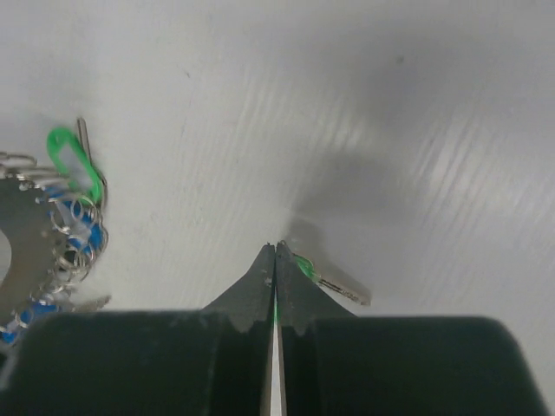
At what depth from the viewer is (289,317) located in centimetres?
7.4

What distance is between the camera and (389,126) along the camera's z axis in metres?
0.149

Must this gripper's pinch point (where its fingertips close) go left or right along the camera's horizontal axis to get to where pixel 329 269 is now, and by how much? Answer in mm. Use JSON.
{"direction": "right", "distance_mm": 28}

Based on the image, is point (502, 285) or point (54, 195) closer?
point (502, 285)

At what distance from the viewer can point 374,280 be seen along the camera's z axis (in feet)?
0.552

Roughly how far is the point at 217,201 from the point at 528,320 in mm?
159

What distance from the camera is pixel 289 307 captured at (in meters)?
0.081

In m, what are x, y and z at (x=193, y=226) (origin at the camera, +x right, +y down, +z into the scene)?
(-0.047, 0.008, 0.190)

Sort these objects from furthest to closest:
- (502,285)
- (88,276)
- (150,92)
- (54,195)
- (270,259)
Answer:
1. (88,276)
2. (54,195)
3. (150,92)
4. (502,285)
5. (270,259)

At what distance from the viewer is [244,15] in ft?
0.510

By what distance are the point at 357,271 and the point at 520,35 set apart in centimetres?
11.8

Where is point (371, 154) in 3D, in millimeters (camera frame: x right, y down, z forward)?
(43, -27, 155)

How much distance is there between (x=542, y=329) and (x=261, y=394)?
150mm

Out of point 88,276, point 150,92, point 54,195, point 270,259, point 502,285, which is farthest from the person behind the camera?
point 88,276

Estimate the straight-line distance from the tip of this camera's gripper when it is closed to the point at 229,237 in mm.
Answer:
44

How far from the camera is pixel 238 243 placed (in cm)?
18.5

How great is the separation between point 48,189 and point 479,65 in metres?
0.231

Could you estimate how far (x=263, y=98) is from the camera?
0.162m

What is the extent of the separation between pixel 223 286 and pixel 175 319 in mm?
166

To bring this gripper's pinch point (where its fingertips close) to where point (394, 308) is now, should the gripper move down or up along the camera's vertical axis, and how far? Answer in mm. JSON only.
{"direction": "down", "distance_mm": 31}

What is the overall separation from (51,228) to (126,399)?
0.679ft

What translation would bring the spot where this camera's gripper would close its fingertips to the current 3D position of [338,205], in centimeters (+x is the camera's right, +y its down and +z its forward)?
(3.1, -2.1, 1.5)

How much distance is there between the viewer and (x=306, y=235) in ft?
0.566

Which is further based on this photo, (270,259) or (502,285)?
(502,285)

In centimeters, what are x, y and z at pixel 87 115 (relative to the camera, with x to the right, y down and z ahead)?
(-10.9, -5.5, 19.1)

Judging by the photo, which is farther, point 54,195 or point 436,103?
point 54,195

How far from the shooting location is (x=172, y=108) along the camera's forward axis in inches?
6.92
